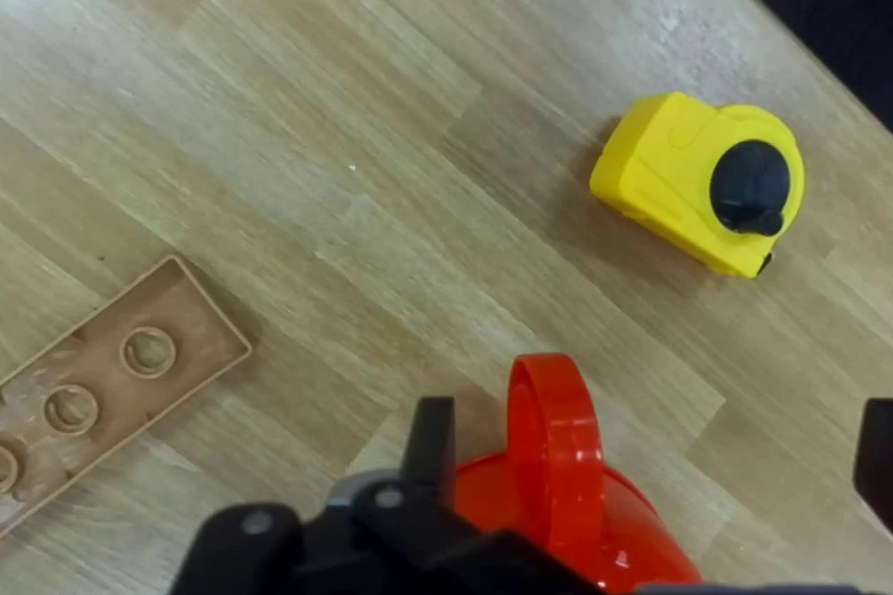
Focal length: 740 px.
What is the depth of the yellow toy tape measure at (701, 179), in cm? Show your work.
Physical size ≈ 5.2 cm
Edge pixels: (665, 237), (748, 105)
Size in the image = √((748 − 665)² + (237 − 105)²) = 156 px
Depth = focal length × physical size / size in the image = 740 × 5.2 / 156 = 24.7 cm
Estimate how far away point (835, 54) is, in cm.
111.0
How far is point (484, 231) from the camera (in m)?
0.266
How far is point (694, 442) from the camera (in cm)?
28.8
